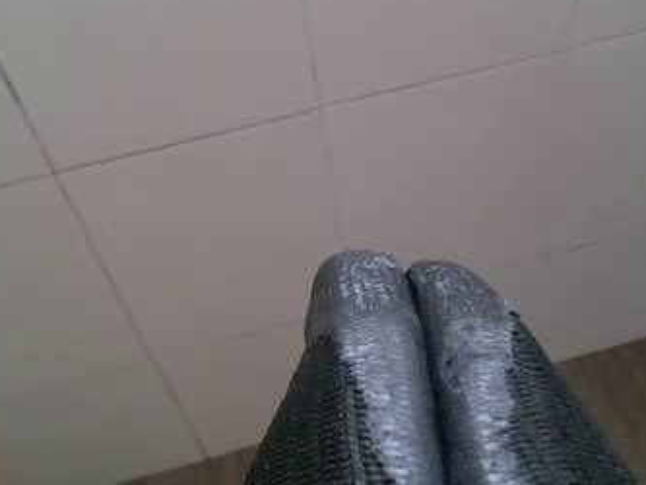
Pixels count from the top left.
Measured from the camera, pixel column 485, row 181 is 0.640 metres away.
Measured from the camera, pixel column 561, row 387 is 0.070 metres away.
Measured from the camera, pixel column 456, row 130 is 0.593 metres away.
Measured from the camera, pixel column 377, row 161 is 0.601 metres away.
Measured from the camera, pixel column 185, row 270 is 0.649 metres away.
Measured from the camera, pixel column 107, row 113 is 0.522 metres away.
